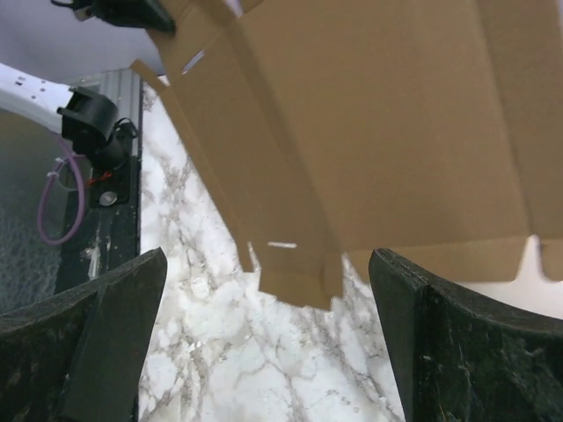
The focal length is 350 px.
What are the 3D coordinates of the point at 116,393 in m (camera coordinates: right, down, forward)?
(-0.050, 0.055, 0.103)

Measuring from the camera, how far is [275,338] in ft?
1.576

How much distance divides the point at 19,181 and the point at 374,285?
0.741 meters

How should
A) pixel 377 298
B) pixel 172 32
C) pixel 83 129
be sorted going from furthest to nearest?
pixel 83 129 → pixel 172 32 → pixel 377 298

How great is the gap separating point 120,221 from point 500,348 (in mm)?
616

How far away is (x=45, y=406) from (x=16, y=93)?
582mm

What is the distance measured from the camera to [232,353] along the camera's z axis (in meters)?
0.473

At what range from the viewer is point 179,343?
483 millimetres

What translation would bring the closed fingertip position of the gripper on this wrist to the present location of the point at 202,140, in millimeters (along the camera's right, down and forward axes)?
(-82, -98, 232)

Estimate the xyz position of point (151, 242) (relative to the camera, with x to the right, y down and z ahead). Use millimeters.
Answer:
(-216, 49, 569)

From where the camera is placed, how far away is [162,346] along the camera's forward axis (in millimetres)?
482

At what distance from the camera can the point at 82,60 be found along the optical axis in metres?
0.774

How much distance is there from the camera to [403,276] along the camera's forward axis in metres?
0.111

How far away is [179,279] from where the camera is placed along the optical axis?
0.533 metres

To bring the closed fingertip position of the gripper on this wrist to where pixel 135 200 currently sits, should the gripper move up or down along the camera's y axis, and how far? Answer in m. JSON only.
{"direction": "up", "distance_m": 0.039}

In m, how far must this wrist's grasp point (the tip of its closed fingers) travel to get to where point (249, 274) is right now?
0.393

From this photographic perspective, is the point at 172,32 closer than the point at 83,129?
Yes

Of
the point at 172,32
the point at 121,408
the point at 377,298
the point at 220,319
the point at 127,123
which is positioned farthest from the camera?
the point at 127,123

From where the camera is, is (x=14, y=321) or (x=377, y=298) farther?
(x=377, y=298)

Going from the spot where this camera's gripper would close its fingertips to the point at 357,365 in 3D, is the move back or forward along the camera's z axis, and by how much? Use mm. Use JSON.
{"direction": "forward", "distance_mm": 308}

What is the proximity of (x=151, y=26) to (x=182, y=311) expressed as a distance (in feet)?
1.216

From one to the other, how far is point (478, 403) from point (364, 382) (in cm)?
41.9

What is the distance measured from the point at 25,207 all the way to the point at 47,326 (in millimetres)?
684

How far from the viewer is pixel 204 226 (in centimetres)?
58.0

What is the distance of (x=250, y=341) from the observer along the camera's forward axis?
48.0 cm

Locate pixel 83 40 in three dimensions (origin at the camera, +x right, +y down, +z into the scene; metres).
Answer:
(-0.431, -0.370, 0.738)

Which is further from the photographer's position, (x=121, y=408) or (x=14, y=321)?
(x=121, y=408)
